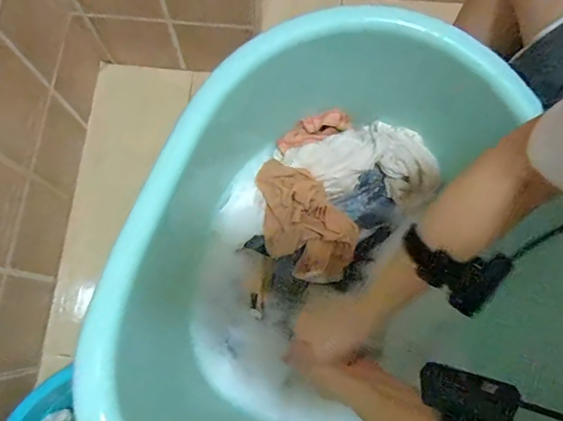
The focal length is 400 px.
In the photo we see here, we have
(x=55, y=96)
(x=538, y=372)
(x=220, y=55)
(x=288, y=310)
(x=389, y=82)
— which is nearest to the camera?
(x=538, y=372)

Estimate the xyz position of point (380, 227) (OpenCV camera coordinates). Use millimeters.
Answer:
(142, 25, 577)

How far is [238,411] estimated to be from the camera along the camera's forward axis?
505 mm

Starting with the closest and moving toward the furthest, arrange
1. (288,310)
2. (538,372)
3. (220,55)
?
(538,372)
(288,310)
(220,55)

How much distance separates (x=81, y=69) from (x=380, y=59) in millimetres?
628

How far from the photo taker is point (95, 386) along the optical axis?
0.992 ft

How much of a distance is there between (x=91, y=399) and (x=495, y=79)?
0.492 metres

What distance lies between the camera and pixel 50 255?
0.692m

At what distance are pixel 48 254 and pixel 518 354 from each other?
0.706 metres

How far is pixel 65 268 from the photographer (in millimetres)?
731

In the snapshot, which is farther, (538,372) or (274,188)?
(274,188)

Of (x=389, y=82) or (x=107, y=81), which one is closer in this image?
(x=389, y=82)

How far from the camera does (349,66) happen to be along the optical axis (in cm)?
50.2

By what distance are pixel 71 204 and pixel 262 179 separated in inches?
16.52

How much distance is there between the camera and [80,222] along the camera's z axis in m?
0.774

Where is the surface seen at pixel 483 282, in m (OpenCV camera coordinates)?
(0.205, 0.074, 0.413)

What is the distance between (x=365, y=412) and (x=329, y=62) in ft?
1.326

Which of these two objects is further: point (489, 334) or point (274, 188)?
point (274, 188)

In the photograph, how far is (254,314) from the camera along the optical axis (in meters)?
0.557

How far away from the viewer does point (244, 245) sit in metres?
0.567

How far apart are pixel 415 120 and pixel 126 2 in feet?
1.665

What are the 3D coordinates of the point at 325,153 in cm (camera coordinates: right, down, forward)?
(5.9, -7.7, 53.8)

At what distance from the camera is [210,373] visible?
51.7 cm
